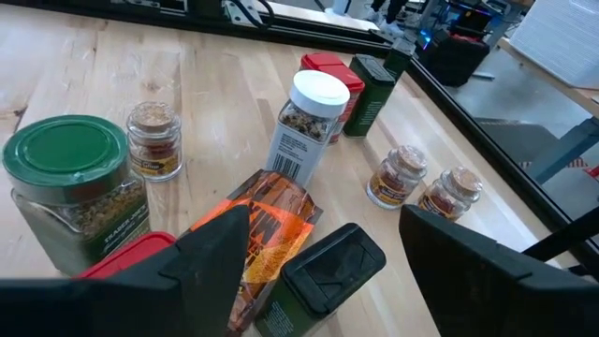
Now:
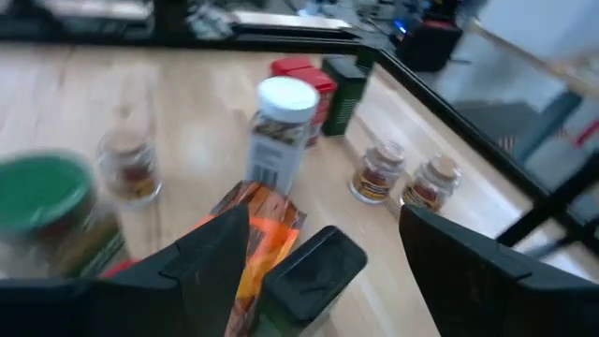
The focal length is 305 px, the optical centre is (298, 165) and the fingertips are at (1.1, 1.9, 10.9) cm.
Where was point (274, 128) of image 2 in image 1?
[302, 121]
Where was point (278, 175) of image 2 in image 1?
[299, 168]
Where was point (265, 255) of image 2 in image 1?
[277, 245]
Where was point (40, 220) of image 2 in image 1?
[80, 181]
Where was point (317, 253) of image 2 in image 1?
[337, 248]
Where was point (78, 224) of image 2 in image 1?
[111, 190]
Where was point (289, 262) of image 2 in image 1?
[310, 253]
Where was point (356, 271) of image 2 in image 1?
[375, 270]
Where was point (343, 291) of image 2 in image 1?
[360, 288]
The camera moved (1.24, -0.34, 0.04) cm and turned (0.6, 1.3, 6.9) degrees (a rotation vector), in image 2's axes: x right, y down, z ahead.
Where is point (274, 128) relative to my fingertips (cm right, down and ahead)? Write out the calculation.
In image 1: (302, 121)
Lens distortion: small
Corrected for the turn = (302, 121) rotated by (-0.6, -1.3, -6.9) degrees = (290, 124)
Shift in x = 290 - 274 = 16 px
Pixels from centre = 290 - 298 = -8 px
Depth = (focal length · move right - pixels from centre · move ahead) / shift = (305 · 1.24 - (-8) · 0.04) / 16 = (378.2 - (-0.32)) / 16 = 378.52 / 16 = 23.7 cm
Right of the camera = (x - centre x) · depth / focal length = (274 - 298) · 23.7 / 305 = -1.9 cm
Down from the camera = (y - centre y) · depth / focal length = (128 - 165) · 23.7 / 305 = -2.9 cm
Offset = (right, down, depth) - fingertips = (-1.9, -2.9, 23.7) - (1.1, 1.9, 10.9) = (-3.0, -4.8, 12.8) cm
Is that point where the fingertips would close? no
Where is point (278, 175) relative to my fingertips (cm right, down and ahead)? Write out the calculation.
In image 1: (299, 168)
Lens distortion: small
Corrected for the turn = (299, 168) rotated by (-0.6, -1.3, -6.9) degrees = (293, 171)
Shift in x = 293 - 278 = 15 px
Pixels from centre = 293 - 298 = -5 px
Depth = (focal length · move right - pixels from centre · move ahead) / shift = (305 · 1.24 - (-5) · 0.04) / 15 = (378.2 - (-0.2)) / 15 = 378.4 / 15 = 25.2 cm
Right of the camera = (x - centre x) · depth / focal length = (278 - 298) · 25.2 / 305 = -1.7 cm
Down from the camera = (y - centre y) · depth / focal length = (175 - 165) · 25.2 / 305 = 0.8 cm
Offset = (right, down, depth) - fingertips = (-1.7, 0.8, 25.2) - (1.1, 1.9, 10.9) = (-2.8, -1.1, 14.3) cm
Is that point where the fingertips would close? no
